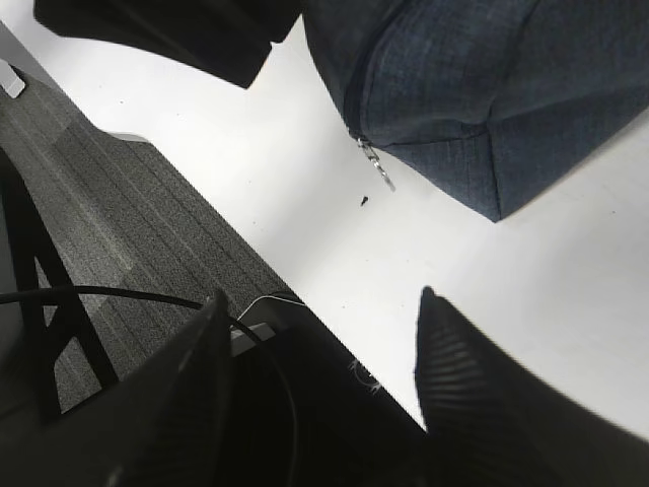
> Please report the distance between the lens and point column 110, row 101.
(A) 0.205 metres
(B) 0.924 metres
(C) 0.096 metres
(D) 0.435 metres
(D) 0.435 metres
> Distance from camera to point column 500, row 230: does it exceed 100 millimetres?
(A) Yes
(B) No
(A) Yes
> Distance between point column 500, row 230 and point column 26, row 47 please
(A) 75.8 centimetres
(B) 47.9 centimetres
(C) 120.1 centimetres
(B) 47.9 centimetres
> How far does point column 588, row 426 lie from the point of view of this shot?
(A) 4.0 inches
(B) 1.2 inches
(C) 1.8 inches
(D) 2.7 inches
(D) 2.7 inches
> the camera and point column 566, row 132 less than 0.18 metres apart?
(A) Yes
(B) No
(B) No
